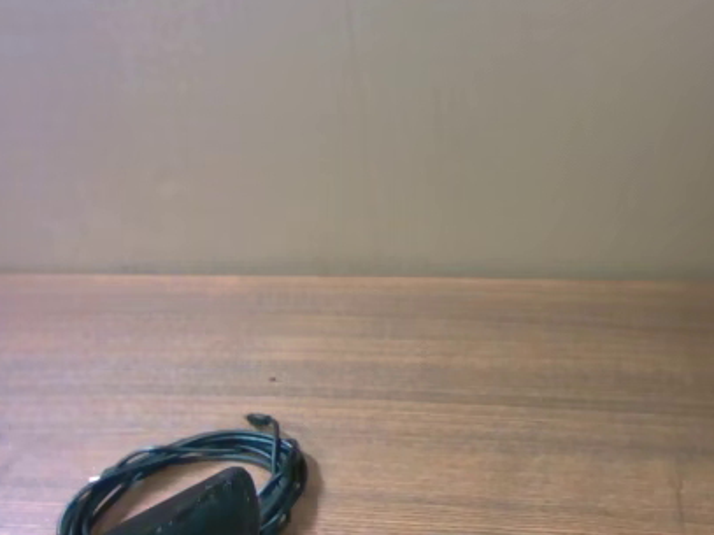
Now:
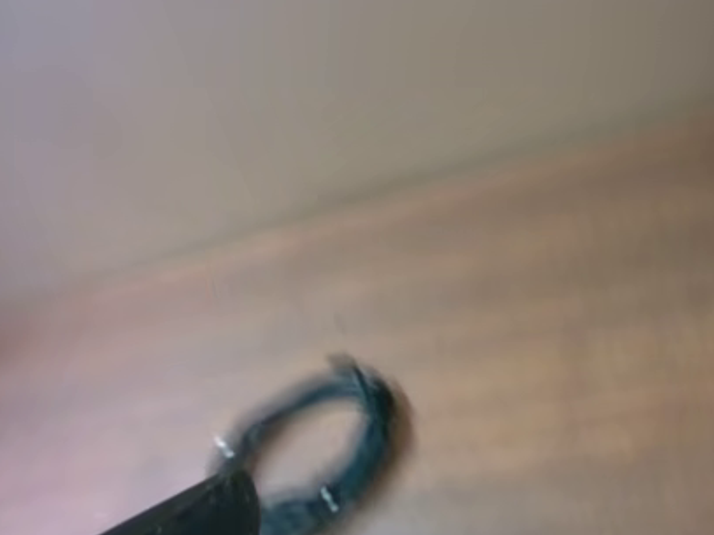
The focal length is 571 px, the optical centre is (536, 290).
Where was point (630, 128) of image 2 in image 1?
[605, 277]
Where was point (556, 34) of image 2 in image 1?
[560, 176]
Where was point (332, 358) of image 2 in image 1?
[251, 417]
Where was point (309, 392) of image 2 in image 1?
[215, 444]
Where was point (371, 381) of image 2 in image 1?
[287, 448]
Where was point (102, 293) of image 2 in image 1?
[19, 289]
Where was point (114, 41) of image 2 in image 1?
[151, 61]
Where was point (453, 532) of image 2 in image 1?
out of view
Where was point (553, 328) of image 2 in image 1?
[492, 441]
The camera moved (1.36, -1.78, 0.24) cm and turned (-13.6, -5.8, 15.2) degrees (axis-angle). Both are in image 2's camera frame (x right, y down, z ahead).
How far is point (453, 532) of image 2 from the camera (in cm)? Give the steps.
In image 1: out of view, so can't triangulate
Depth: about 30.4 cm
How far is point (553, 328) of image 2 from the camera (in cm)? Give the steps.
In image 1: (492, 441)
Lens distortion: small
Corrected for the turn = (492, 441) rotated by (13.6, 5.8, -15.2) degrees = (572, 302)
Disparity in y = 302 - 328 = -26 px
Pixels from centre = 302 - 290 = 12 px
Depth = (focal length * move down - pixels from centre * move ahead) / disparity = (571 * (-1.78) - 12 * 0.24) / (-26) = (-1016.38 - 2.88) / (-26) = -1019.26 / (-26) = 39.2 cm
